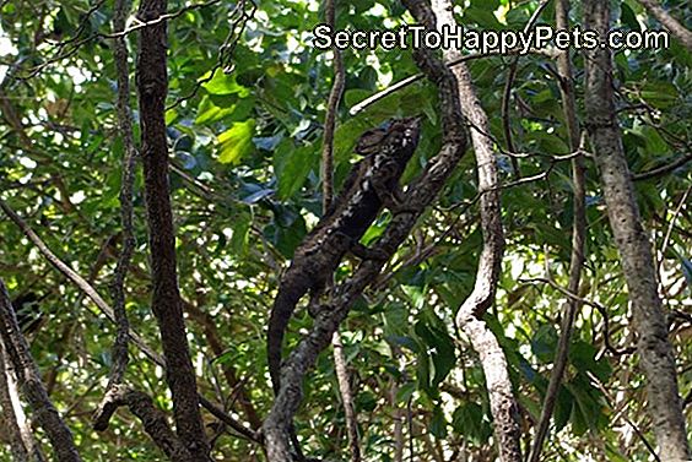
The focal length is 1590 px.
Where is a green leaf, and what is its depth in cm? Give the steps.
Location: (292, 167)
Endpoints: (282, 200), (299, 146)
Size in pixels = sqrt((299 - 282)^2 + (200 - 146)^2) = 57 px
Real size: about 9.2 cm
Distance from the camera = focal length * real size / size in pixels = 1590 * 9.2 / 57 = 256.6 cm
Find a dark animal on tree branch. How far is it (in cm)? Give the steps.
Location: (344, 226)
Endpoints: (270, 373), (412, 118)
Size in pixels = sqrt((412 - 270)^2 + (373 - 118)^2) = 292 px
Real size: about 41.9 cm
Distance from the camera = focal length * real size / size in pixels = 1590 * 41.9 / 292 = 228.2 cm
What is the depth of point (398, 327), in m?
2.677
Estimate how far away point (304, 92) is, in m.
2.849
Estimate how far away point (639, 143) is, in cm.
258.7
